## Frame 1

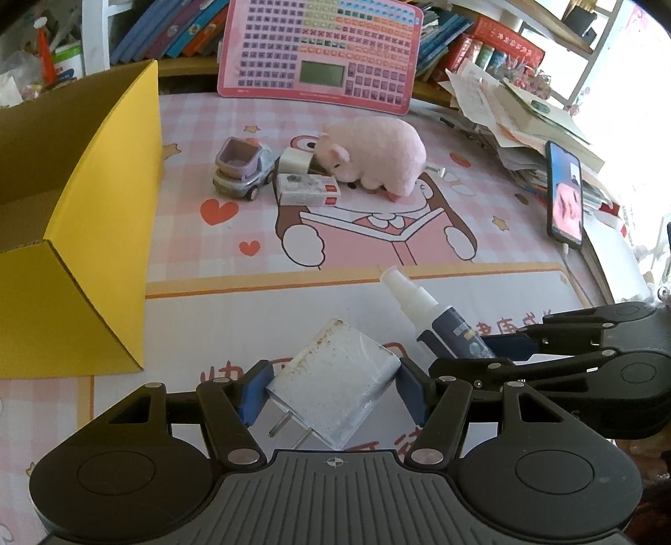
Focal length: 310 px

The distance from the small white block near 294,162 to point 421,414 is 250 mm.
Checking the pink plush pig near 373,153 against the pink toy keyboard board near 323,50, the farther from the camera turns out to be the pink toy keyboard board.
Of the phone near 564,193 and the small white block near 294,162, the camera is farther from the phone.
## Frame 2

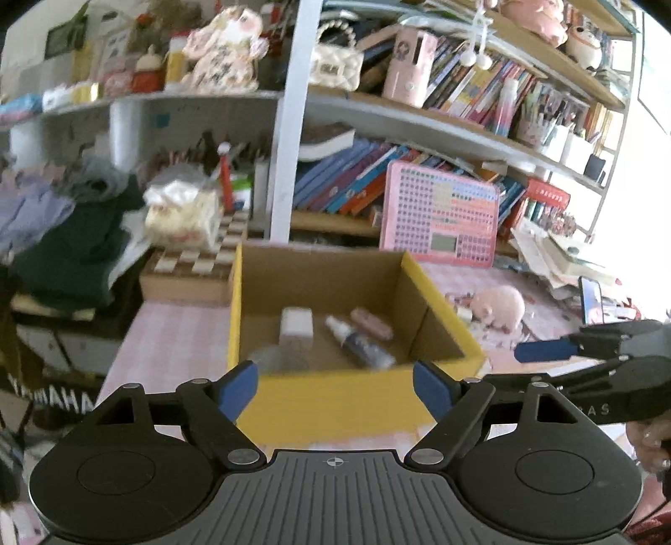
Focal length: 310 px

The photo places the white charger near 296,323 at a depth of 414 mm.
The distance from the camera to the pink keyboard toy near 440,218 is 688 mm.
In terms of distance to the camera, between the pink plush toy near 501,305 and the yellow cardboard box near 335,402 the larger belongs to the pink plush toy.
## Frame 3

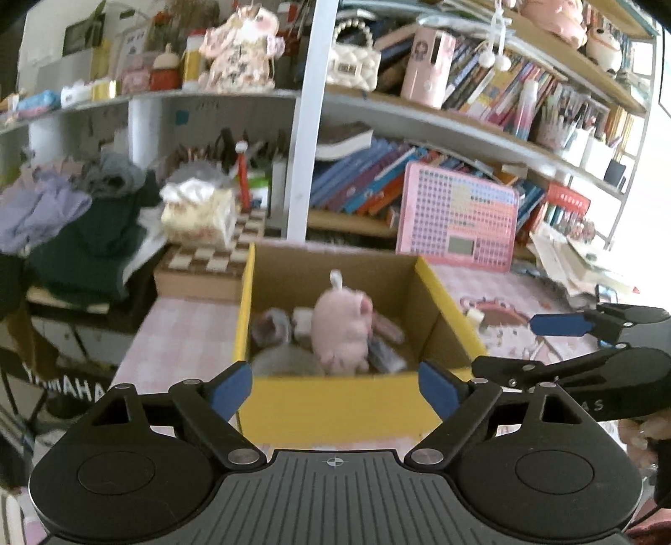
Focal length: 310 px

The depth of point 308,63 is 453 mm.
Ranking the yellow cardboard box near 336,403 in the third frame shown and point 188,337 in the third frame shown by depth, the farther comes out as point 188,337 in the third frame shown.
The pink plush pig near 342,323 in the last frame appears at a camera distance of 349 mm.
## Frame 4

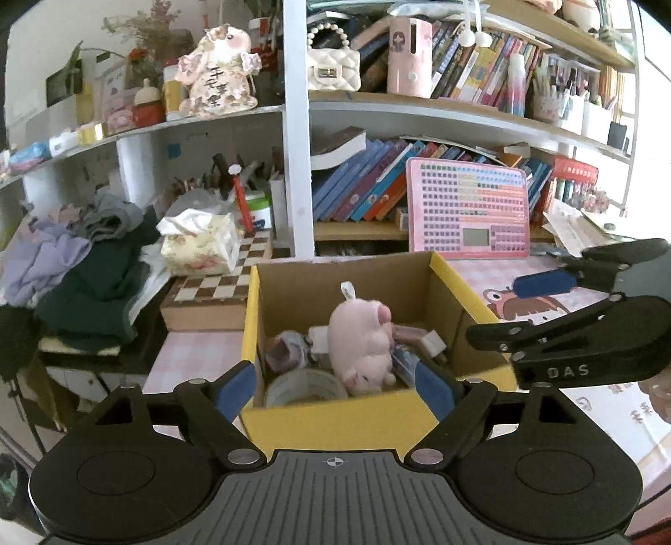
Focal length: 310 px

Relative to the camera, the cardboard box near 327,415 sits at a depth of 209 mm.
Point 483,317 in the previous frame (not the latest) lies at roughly 507 mm from the camera.
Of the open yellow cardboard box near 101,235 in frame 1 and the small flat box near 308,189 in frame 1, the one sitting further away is the small flat box.
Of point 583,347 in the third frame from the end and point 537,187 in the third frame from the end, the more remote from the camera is point 537,187 in the third frame from the end.
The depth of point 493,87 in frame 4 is 545 mm.
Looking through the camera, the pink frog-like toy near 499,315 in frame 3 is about 560 mm away.
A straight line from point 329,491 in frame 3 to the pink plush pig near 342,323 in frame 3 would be 299 mm long.
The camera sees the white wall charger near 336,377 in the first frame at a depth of 131 mm.
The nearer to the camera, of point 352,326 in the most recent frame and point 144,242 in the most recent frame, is point 352,326 in the most recent frame.
